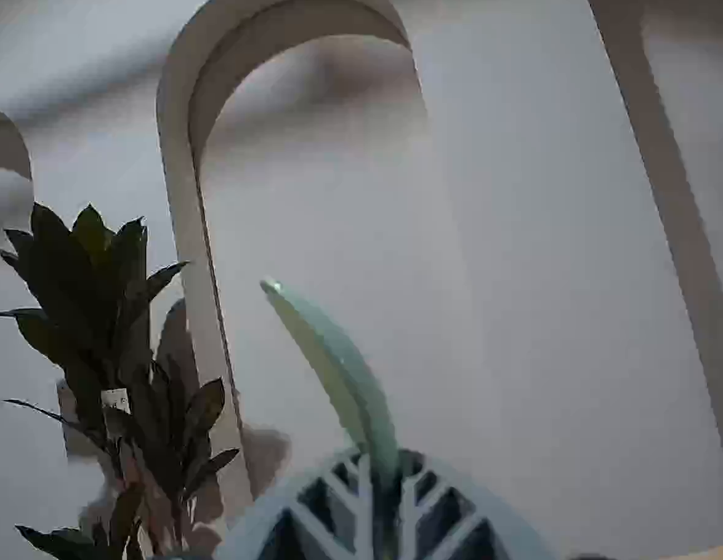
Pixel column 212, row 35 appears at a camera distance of 195.9 cm.
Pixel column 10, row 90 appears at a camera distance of 200.2 cm.
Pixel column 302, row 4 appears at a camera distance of 197.2 cm.
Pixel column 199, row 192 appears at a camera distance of 197.6 cm.
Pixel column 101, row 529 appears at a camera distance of 151.3 cm.
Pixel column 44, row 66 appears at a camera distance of 197.6 cm.
